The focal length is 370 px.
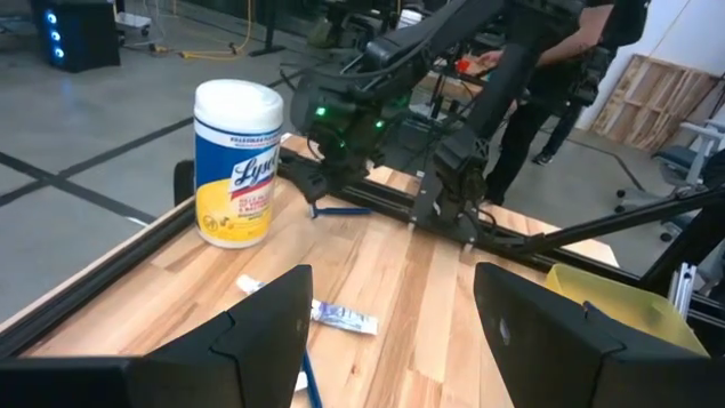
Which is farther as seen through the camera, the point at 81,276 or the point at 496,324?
the point at 81,276

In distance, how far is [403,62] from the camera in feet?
1.44

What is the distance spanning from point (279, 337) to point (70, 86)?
360.2cm

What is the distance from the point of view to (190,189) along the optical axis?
2.027ft

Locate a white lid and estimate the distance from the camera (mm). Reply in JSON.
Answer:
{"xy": [239, 105], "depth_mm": 429}

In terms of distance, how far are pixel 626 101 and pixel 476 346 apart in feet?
16.91

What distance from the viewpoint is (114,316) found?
16.00 inches

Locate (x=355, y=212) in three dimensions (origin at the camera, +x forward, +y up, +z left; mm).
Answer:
(674, -15, 13)

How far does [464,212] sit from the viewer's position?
663 mm

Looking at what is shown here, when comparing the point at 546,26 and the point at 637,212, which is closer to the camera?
the point at 546,26

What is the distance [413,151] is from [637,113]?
3.40m

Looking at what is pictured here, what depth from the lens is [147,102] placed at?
2.86 m

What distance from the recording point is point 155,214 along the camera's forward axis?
1.83 m

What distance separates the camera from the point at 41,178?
187.0 cm

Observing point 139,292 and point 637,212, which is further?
point 637,212

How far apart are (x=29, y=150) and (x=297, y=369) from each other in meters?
2.70

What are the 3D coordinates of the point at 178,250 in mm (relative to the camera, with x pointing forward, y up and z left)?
(506, -64, 252)

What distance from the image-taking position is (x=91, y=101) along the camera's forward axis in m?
2.67
